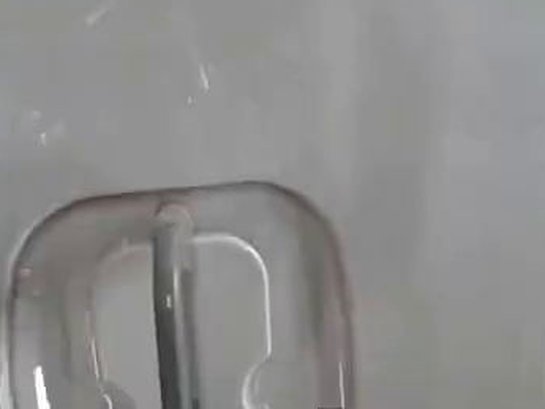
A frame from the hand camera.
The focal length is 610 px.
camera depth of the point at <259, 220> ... 16.6cm
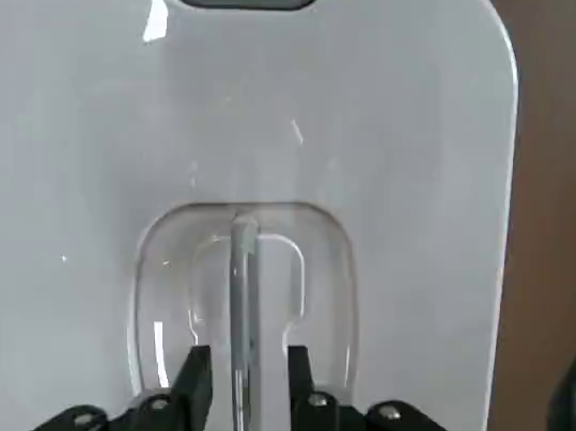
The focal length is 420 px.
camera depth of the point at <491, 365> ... 20.2cm
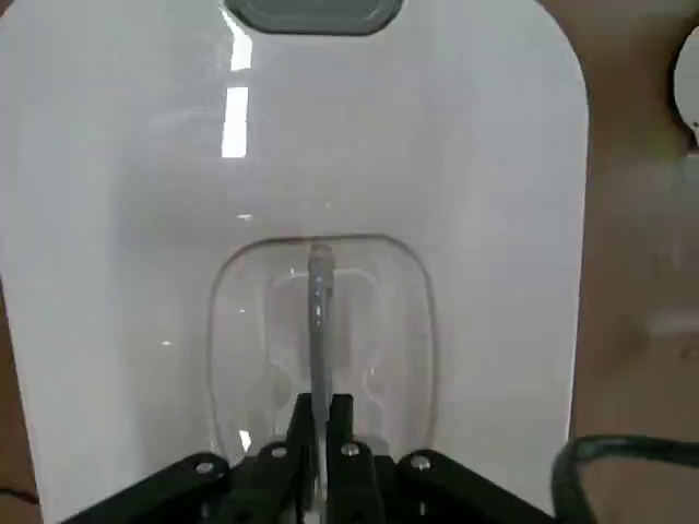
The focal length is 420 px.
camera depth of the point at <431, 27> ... 15.5cm
